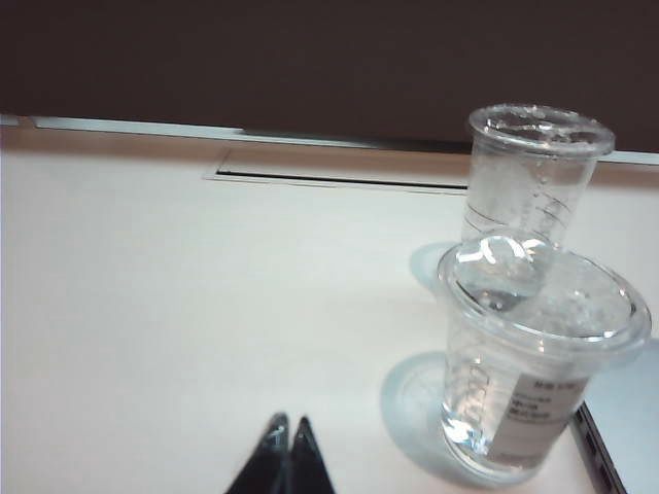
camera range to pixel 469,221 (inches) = 14.2
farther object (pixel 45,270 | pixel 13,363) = pixel 45,270
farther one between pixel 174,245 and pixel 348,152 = pixel 348,152
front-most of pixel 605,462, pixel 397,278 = pixel 605,462
